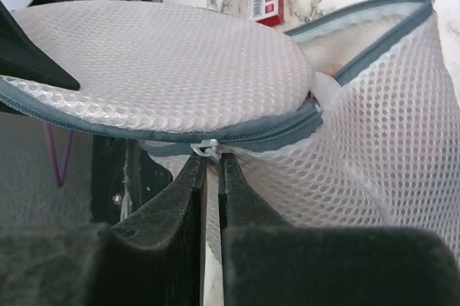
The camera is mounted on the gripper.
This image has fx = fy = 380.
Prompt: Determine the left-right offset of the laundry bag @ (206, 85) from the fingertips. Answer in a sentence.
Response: The lateral shift required before the jaws line up with the laundry bag @ (206, 85) is 3mm left.

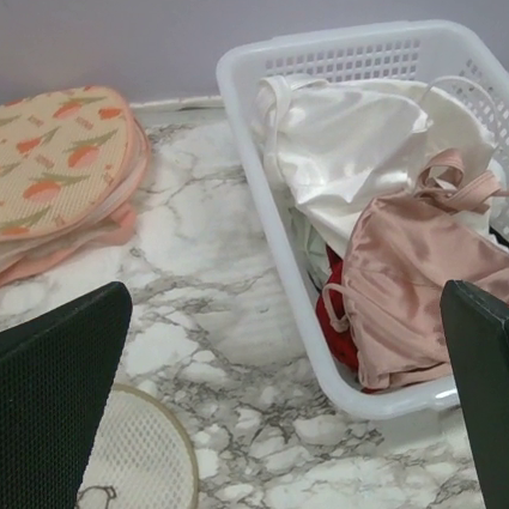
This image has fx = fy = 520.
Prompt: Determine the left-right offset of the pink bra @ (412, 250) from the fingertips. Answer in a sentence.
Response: The lateral shift required before the jaws line up with the pink bra @ (412, 250) is 84mm right.

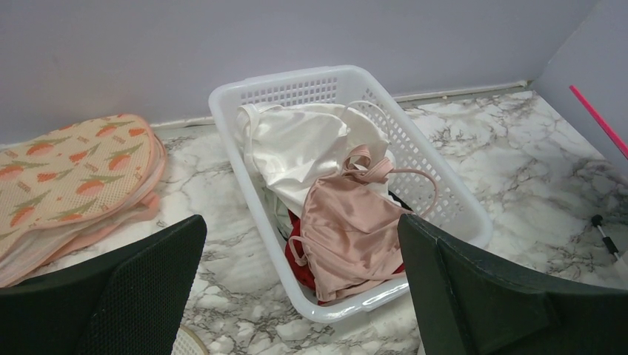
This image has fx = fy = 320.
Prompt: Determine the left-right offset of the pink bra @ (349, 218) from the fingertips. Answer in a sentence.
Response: The lateral shift required before the jaws line up with the pink bra @ (349, 218) is 47mm right.

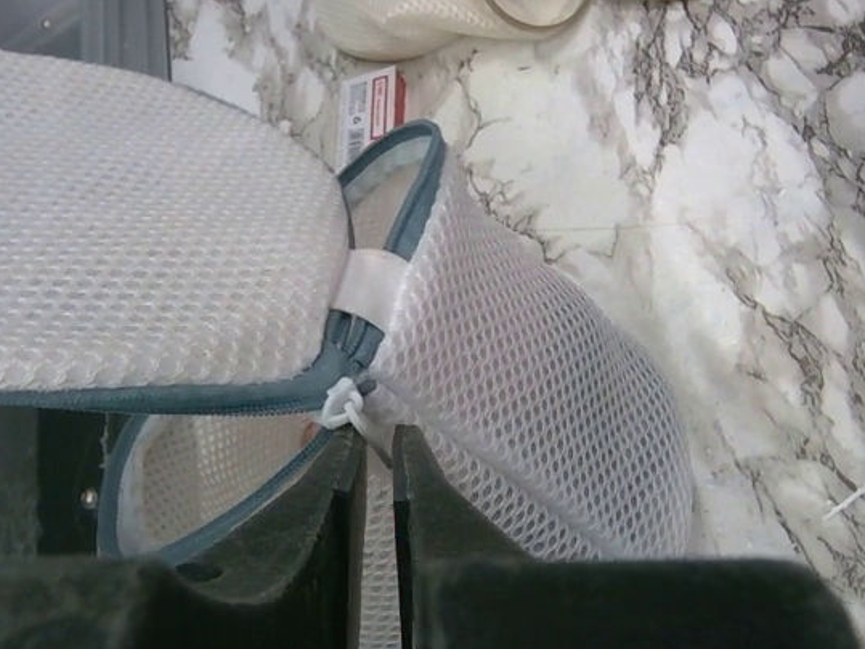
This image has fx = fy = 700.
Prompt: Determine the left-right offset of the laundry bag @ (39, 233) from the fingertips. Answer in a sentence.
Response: The lateral shift required before the jaws line up with the laundry bag @ (39, 233) is 65mm left.

